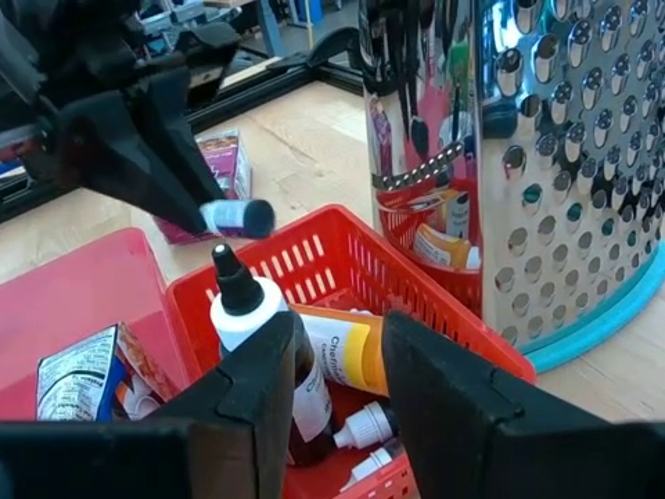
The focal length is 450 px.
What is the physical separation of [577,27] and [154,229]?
354 millimetres

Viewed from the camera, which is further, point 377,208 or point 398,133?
point 377,208

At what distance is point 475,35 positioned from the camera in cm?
14.2

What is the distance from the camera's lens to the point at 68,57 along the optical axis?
7.52 inches

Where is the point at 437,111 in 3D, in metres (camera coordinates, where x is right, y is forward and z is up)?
(0.037, 0.165, 0.050)

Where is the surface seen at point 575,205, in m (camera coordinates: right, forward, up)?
(0.094, 0.183, 0.017)

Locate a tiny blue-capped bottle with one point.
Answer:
(238, 216)

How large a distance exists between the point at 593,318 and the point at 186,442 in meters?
0.237

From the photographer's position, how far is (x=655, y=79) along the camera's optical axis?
176 mm

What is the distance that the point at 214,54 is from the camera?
259 mm

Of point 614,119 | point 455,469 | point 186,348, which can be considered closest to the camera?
point 455,469

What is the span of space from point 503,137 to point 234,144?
0.284m

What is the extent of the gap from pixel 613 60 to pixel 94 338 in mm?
226

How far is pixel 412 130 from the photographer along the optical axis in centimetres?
17.8

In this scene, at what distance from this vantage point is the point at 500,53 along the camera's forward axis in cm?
14.3

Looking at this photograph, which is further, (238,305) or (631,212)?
(631,212)

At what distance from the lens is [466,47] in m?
0.145

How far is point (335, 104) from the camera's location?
518mm
